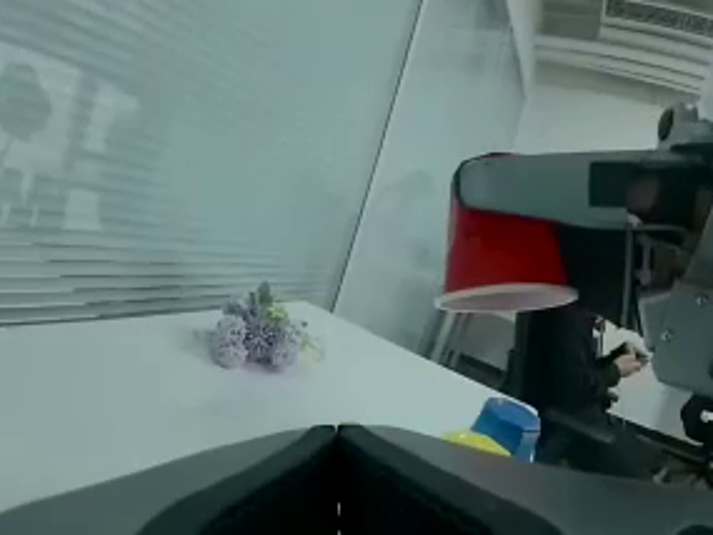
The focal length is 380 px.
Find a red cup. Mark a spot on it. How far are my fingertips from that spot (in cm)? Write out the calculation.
Where the fingertips would meet: at (350, 421), depth ≈ 11.0 cm
Red cup: at (516, 238), depth ≈ 15.9 cm
Ahead = object depth - fingertip depth = 15.9 - 11.0 = 4.9 cm
Right of the fingertips ≈ 7.9 cm
Down from the fingertips ≈ -5.8 cm
Total distance = √(ahead² + right² + down²) = √(4.9² + 7.9² + (-5.8)²) = 11.0 cm
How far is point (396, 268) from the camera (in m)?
1.49
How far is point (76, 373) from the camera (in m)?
0.38
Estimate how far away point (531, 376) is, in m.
1.22
